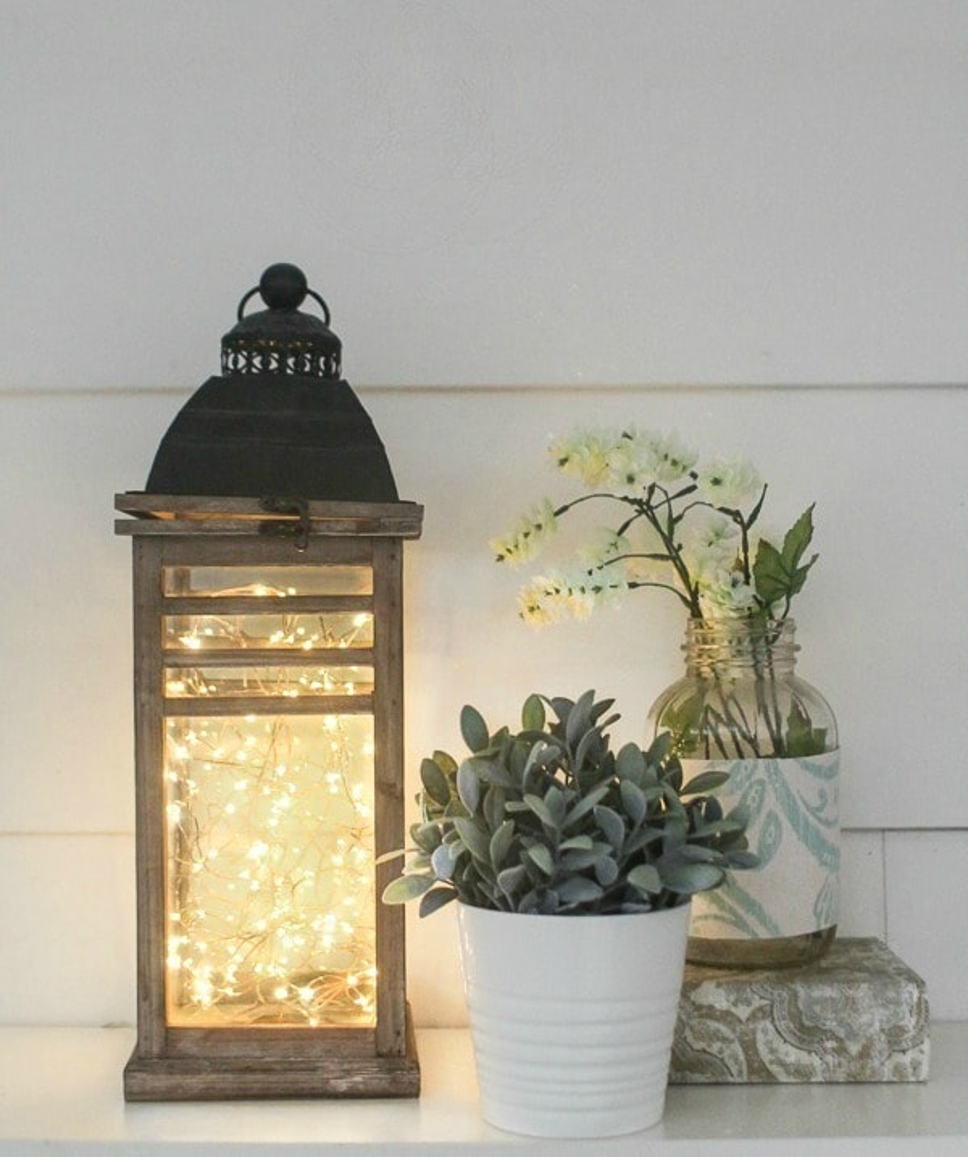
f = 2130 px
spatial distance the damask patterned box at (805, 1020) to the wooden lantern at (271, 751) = 291 mm.
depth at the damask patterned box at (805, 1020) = 1040 mm.
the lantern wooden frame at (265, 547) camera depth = 1027 mm.
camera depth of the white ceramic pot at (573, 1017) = 975 mm.
